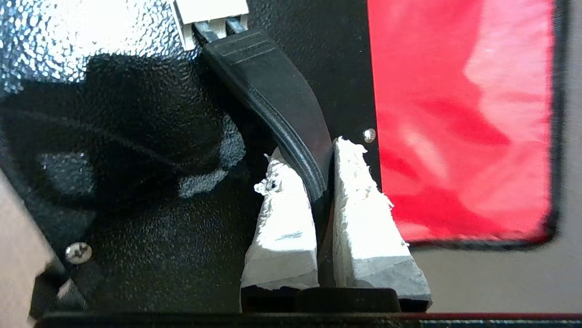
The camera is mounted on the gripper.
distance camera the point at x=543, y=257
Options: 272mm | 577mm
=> 272mm
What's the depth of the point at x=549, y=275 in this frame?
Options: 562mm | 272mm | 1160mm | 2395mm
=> 272mm
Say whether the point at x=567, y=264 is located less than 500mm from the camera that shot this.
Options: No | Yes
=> Yes
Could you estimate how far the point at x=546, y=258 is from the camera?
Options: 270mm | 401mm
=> 270mm
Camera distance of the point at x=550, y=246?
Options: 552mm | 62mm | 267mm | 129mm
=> 267mm
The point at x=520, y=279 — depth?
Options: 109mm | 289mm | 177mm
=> 289mm
